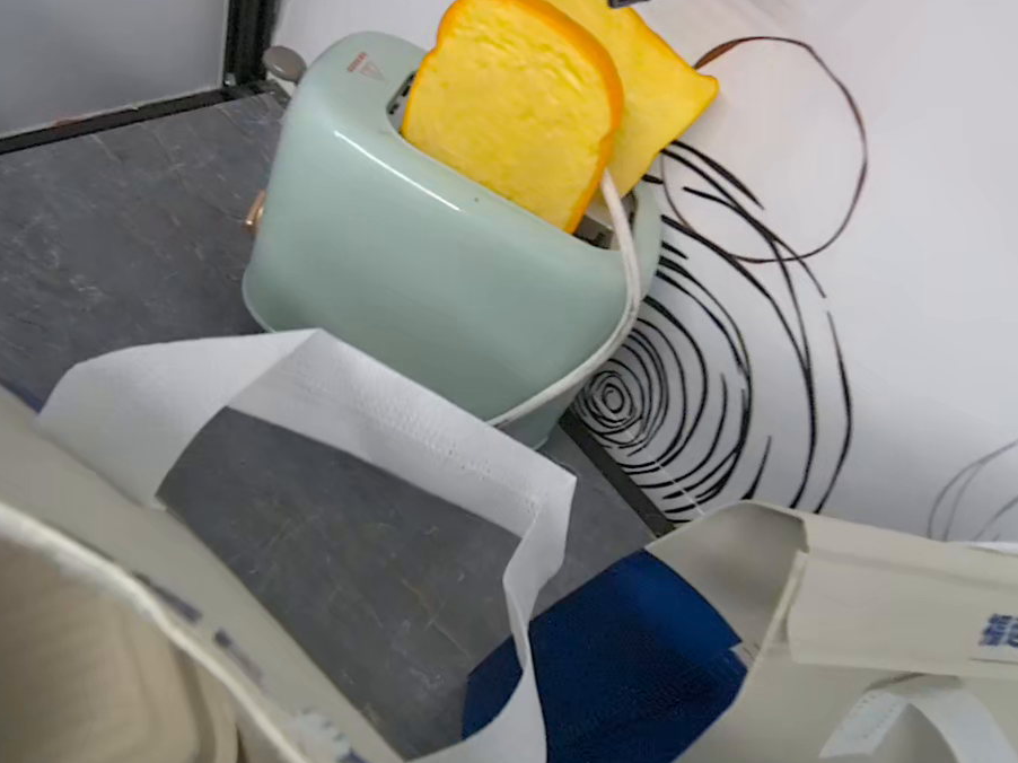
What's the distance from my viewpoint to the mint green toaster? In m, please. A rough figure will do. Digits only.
0.42
